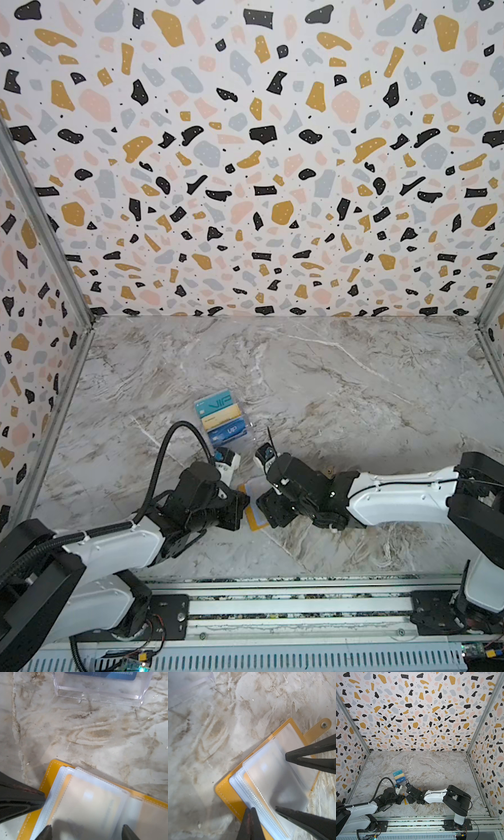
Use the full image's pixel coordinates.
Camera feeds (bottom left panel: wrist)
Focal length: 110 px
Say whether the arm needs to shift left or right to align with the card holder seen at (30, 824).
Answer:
left
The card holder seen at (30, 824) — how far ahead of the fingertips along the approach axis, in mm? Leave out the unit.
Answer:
13
